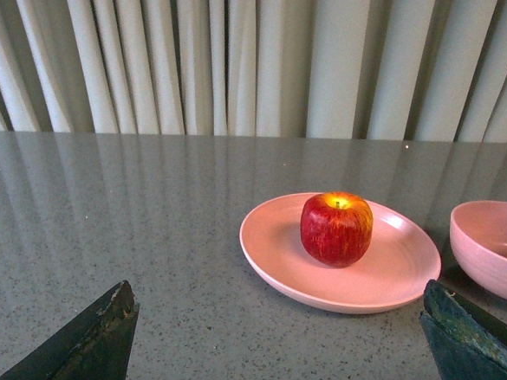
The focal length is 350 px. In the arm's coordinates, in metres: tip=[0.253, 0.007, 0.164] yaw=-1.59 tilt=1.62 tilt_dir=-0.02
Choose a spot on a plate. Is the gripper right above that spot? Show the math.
Plate: at (391, 276)
Spot straight below the gripper: below the picture
Offset right in the picture ≈ 0.140 m
Offset up in the picture ≈ 0.187 m
Picture right, in the arm's axes = (cos(yaw), sin(yaw)) = (cos(-1.59), sin(-1.59)) = (-0.019, -1.000)
Picture up, in the arm's axes = (-sin(yaw), cos(yaw)) = (1.000, -0.019)
Move = offset right * picture right + offset up * picture up = 0.140 * (-0.019, -1.000) + 0.187 * (1.000, -0.019) = (0.184, -0.144) m
Goal = tip + move = (0.253, 0.007) + (0.184, -0.144) = (0.437, -0.137) m
Length of the move = sqrt(0.184^2 + (-0.144)^2) = 0.234 m
Lined up (within 0.02 m)? 0.234 >= 0.02, so no
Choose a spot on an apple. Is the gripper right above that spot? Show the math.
Apple: at (337, 218)
Spot straight below the gripper: below the picture
Offset right in the picture ≈ 0.080 m
Offset up in the picture ≈ 0.194 m
Picture right, in the arm's axes = (cos(yaw), sin(yaw)) = (cos(-1.59), sin(-1.59)) = (-0.019, -1.000)
Picture up, in the arm's axes = (-sin(yaw), cos(yaw)) = (1.000, -0.019)
Move = offset right * picture right + offset up * picture up = 0.080 * (-0.019, -1.000) + 0.194 * (1.000, -0.019) = (0.192, -0.084) m
Goal = tip + move = (0.253, 0.007) + (0.192, -0.084) = (0.445, -0.077) m
Length of the move = sqrt(0.192^2 + (-0.084)^2) = 0.210 m
Lined up (within 0.02 m)? 0.210 >= 0.02, so no
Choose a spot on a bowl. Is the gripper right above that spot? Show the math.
Bowl: at (483, 225)
Spot straight below the gripper: below the picture
Offset right in the picture ≈ 0.254 m
Offset up in the picture ≈ 0.239 m
Picture right, in the arm's axes = (cos(yaw), sin(yaw)) = (cos(-1.59), sin(-1.59)) = (-0.019, -1.000)
Picture up, in the arm's axes = (-sin(yaw), cos(yaw)) = (1.000, -0.019)
Move = offset right * picture right + offset up * picture up = 0.254 * (-0.019, -1.000) + 0.239 * (1.000, -0.019) = (0.234, -0.259) m
Goal = tip + move = (0.253, 0.007) + (0.234, -0.259) = (0.487, -0.252) m
Length of the move = sqrt(0.234^2 + (-0.259)^2) = 0.349 m
Lined up (within 0.02 m)? 0.349 >= 0.02, so no
